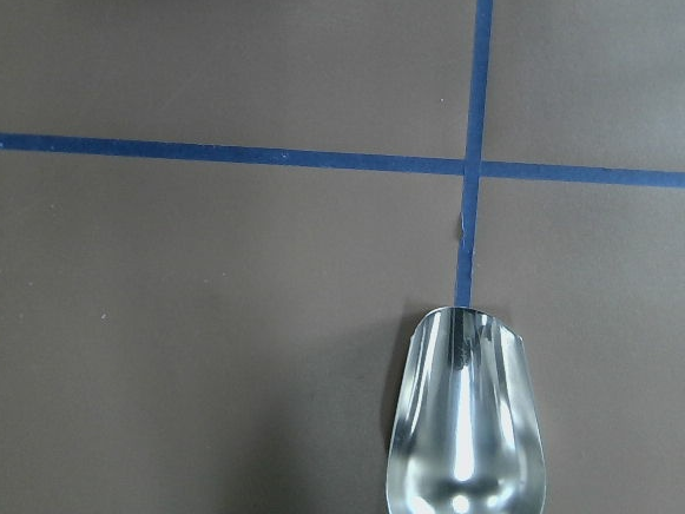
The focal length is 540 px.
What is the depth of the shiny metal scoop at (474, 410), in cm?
34.0
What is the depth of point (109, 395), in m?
0.34
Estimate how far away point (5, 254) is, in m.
0.33
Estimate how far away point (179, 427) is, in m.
0.35
